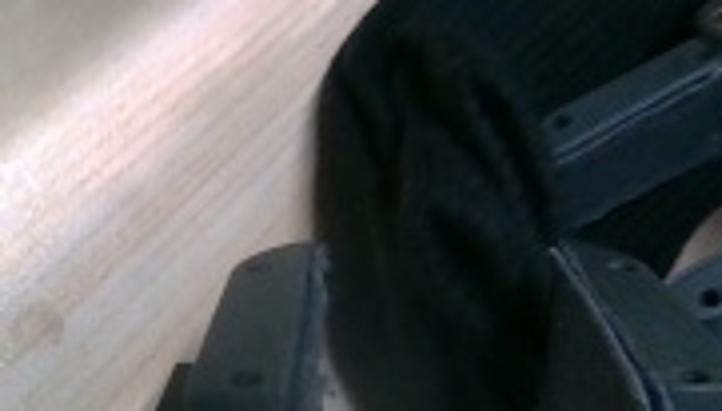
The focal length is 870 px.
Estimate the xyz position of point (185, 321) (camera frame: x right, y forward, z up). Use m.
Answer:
(-0.024, 0.119, -0.016)

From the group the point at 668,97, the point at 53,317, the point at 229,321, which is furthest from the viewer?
the point at 668,97

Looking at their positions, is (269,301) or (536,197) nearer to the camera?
(269,301)

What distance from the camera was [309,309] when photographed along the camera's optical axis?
0.288 feet

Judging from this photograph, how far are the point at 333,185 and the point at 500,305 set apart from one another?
44 millimetres

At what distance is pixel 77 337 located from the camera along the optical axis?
4.24 inches

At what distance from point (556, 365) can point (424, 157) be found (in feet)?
0.11

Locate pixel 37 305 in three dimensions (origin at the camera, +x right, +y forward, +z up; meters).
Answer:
(-0.040, 0.106, -0.012)

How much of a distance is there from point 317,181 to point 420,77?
2.8cm

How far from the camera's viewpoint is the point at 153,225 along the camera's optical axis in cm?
12.0

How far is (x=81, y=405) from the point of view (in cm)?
10.5

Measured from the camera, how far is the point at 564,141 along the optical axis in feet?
0.43

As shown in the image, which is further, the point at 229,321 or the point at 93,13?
the point at 93,13

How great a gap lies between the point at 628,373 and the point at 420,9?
9.1 centimetres

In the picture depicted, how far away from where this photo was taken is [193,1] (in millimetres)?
139

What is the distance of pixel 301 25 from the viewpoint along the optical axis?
153 millimetres

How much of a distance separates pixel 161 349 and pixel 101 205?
0.02 meters

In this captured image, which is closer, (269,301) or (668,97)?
(269,301)

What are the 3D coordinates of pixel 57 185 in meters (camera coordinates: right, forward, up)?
(-0.040, 0.114, 0.003)

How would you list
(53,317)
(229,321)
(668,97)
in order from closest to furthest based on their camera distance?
(229,321) → (53,317) → (668,97)

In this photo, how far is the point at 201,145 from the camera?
13.1 cm

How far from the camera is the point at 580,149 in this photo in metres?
0.13

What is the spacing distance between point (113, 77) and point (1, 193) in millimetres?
26
